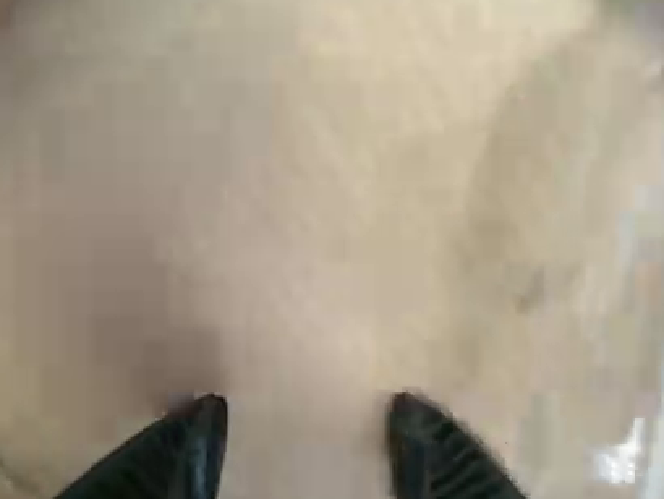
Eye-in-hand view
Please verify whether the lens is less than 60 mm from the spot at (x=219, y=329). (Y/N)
N
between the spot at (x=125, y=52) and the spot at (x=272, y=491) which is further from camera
the spot at (x=272, y=491)
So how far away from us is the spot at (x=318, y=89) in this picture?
109 mm
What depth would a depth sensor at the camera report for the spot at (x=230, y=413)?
126 mm
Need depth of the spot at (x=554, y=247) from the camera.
117 mm
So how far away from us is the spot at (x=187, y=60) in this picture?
107 mm
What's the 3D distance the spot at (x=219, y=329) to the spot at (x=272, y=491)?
34 mm
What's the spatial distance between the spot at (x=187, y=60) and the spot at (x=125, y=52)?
9 mm
